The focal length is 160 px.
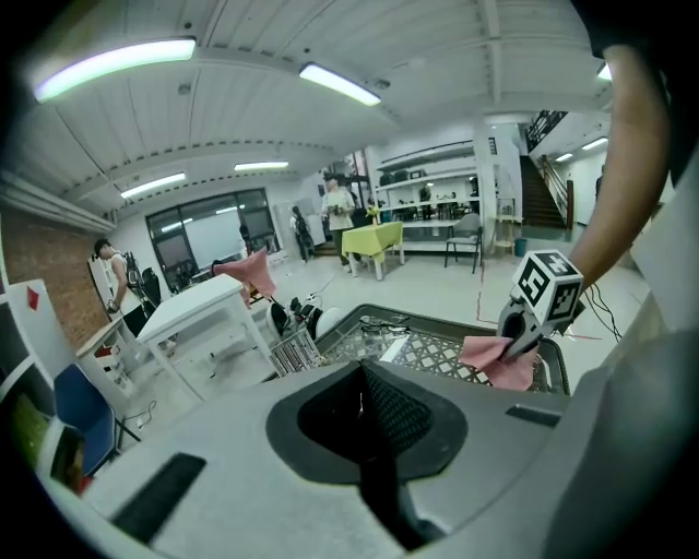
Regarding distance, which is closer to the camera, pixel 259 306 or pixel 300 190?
pixel 259 306

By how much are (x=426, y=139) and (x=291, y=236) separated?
729.9 cm

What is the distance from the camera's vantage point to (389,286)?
7.153ft

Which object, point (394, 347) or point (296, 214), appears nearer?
point (394, 347)

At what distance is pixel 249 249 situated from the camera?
101.37 inches

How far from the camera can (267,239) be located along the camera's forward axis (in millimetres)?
4830

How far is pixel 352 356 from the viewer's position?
0.403 meters

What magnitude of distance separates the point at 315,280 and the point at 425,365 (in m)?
2.779

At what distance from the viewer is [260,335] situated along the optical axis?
2.813 ft

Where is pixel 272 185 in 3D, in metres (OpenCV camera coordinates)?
(-2.592, -2.980, 4.418)

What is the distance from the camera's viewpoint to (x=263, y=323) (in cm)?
192.8

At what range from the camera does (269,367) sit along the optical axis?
4.061 ft

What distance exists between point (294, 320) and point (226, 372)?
0.914 m

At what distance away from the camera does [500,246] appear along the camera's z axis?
2.410 meters

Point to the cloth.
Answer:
(498,358)

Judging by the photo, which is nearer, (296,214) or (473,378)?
(473,378)

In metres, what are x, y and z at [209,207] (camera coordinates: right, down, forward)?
(-3.977, -1.967, 3.397)

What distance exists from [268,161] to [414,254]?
3944 millimetres
